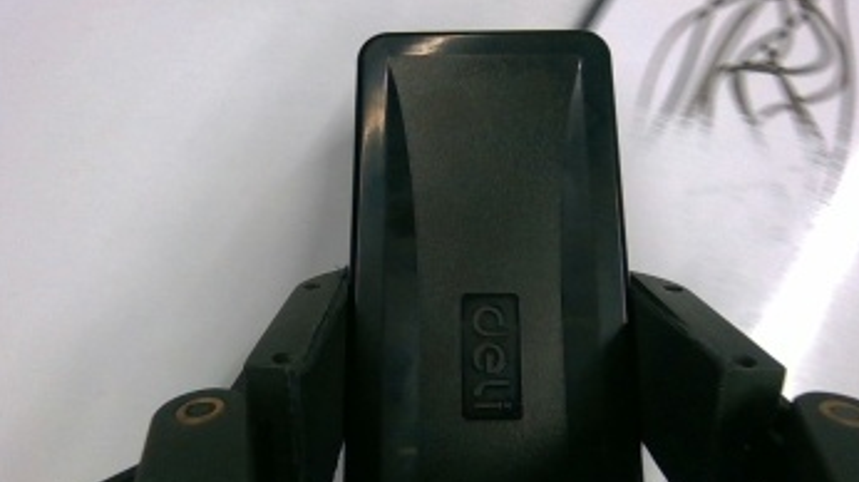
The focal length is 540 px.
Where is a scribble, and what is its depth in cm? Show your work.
Location: (765, 33)
Opposite edges: (665, 33), (856, 80)
Size in the image = √((856 - 665)² + (80 - 33)²) = 197 px
Physical size ≈ 4.5 cm
Depth = focal length · physical size / size in the image = 540 · 4.5 / 197 = 12.3 cm
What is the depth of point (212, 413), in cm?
6.4
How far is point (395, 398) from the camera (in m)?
0.08
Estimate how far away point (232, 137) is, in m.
0.14
